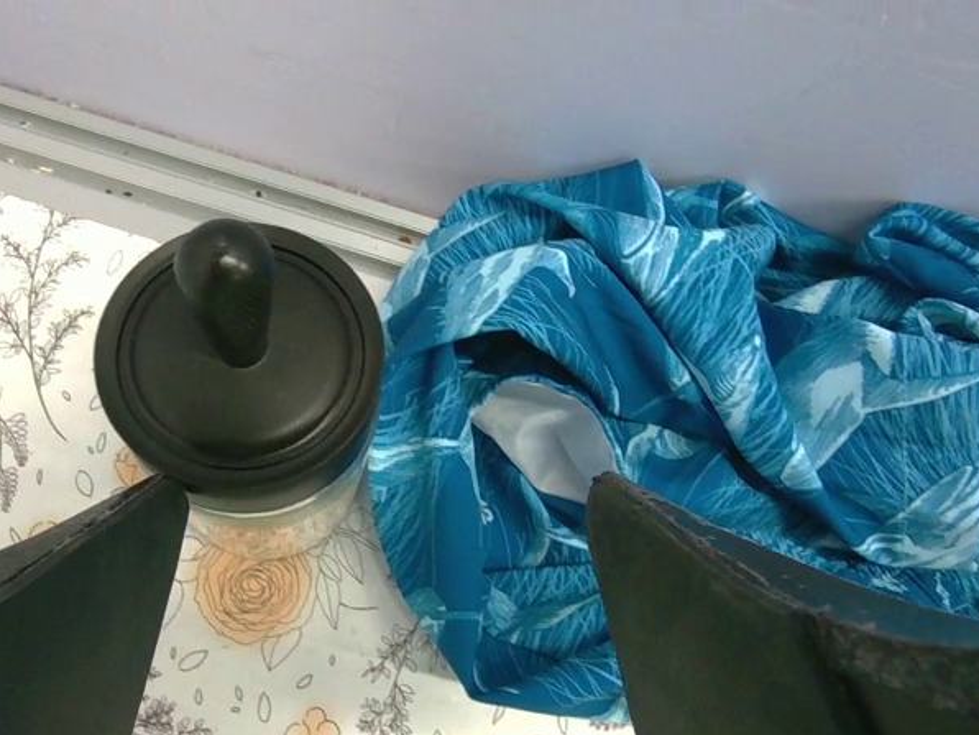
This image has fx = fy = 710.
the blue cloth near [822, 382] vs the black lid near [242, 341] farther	blue cloth
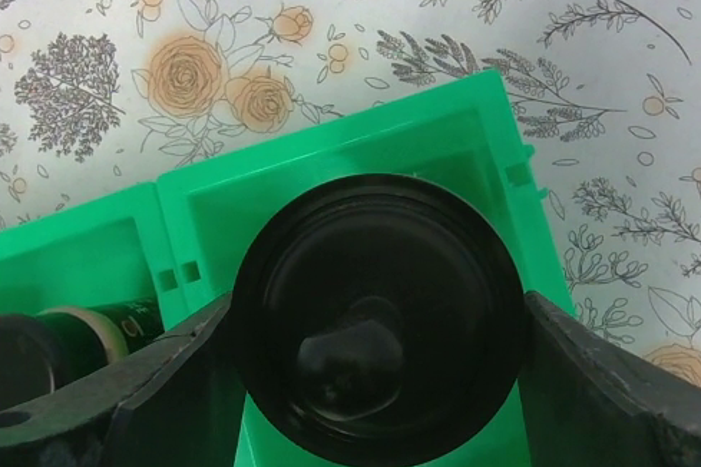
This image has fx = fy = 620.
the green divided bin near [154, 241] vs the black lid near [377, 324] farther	green divided bin
